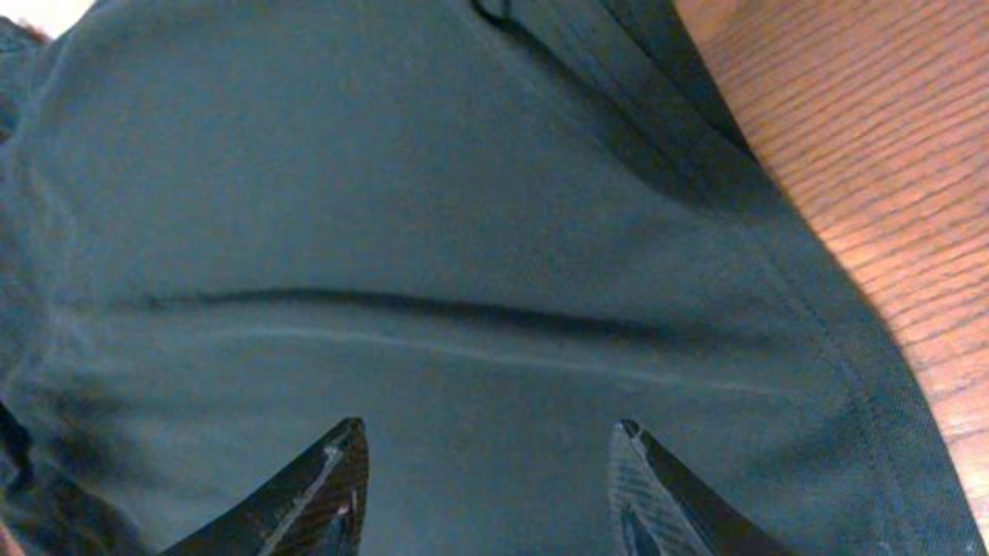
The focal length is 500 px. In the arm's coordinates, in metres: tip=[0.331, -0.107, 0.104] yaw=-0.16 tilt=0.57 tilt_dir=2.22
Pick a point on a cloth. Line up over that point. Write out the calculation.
Cloth: at (351, 223)
Spot straight below the gripper: (615, 351)
Gap right in the image ≈ -0.132 m
Gap up in the image ≈ 0.054 m
Image right, in the arm's axes = (cos(yaw), sin(yaw)) = (cos(-0.16), sin(-0.16)) = (0.987, -0.159)
Image up, in the arm's axes = (-sin(yaw), cos(yaw)) = (0.159, 0.987)
Move = gap right × image right + gap up × image up = -0.132 × (0.987, -0.159) + 0.054 × (0.159, 0.987) = (-0.122, 0.074) m
Target = tip + move = (0.331, -0.107) + (-0.122, 0.074) = (0.209, -0.033) m
Length of the move = √((-0.122)² + 0.074²) = 0.143 m
Lined up already (within 0.02 m)? 0.143 ≥ 0.02, so no
